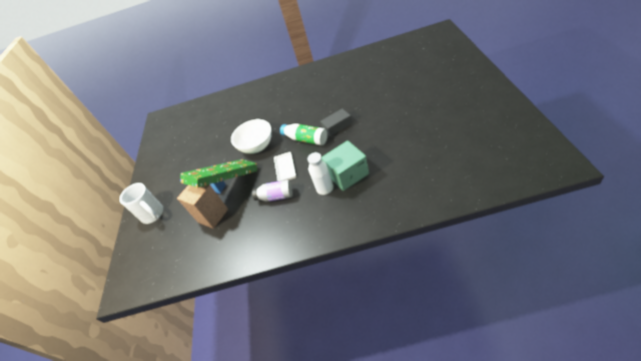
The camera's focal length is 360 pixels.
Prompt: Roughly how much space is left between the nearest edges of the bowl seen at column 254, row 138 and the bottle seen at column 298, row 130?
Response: 1 inch

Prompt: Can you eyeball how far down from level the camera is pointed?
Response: 48 deg

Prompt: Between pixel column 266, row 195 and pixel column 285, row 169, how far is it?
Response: 5 inches

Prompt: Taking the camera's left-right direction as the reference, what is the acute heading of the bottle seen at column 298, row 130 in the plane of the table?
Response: 27 deg

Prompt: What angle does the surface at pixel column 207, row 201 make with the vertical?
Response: 0 deg

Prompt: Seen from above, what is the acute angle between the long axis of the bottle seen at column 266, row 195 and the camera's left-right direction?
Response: 2 deg

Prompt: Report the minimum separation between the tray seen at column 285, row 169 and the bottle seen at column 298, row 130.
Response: 2 inches

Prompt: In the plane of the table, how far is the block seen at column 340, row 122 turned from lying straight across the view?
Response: 31 deg

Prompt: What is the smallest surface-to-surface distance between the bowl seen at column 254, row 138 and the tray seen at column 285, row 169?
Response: 2 inches

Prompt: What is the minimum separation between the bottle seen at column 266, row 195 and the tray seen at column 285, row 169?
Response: 1 inch

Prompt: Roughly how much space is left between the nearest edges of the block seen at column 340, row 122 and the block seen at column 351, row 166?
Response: 4 inches

